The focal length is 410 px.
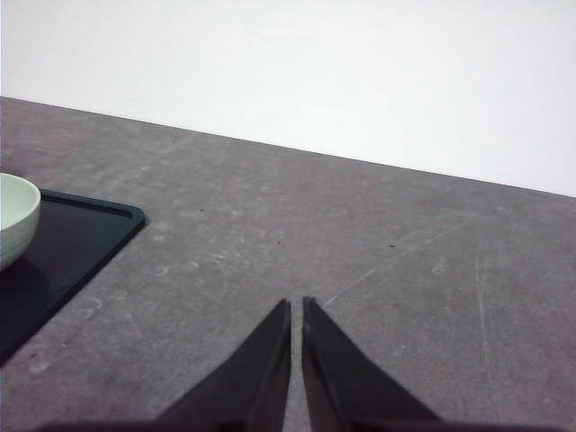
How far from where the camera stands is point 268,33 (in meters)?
0.656

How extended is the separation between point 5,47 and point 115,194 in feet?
1.567

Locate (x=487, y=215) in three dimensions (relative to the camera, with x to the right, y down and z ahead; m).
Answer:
(0.273, 0.001, 0.583)

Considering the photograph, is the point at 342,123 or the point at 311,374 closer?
the point at 311,374

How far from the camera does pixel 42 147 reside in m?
0.577

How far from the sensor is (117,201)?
1.539 feet

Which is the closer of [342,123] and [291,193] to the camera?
[291,193]

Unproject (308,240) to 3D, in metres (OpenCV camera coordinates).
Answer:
(0.014, 0.029, 0.450)

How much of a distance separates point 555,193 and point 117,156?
28.14 inches

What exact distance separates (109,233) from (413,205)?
0.393m

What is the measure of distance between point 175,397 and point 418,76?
1.922ft

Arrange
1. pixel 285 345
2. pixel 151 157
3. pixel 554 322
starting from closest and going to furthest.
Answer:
pixel 285 345 → pixel 554 322 → pixel 151 157

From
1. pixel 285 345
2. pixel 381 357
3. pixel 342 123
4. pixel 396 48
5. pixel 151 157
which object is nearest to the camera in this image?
pixel 285 345

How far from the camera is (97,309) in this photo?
12.35 inches

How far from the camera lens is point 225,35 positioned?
26.25 inches

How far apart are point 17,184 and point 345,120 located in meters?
0.494

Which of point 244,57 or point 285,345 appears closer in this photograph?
point 285,345

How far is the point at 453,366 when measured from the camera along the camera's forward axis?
1.025 feet

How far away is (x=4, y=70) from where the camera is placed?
0.744 m

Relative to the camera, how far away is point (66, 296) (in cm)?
31.4

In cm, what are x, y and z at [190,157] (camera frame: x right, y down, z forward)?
(-16.2, -8.9, 62.5)

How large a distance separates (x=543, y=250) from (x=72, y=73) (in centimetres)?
79.7

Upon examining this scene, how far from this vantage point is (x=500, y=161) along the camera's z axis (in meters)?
0.693
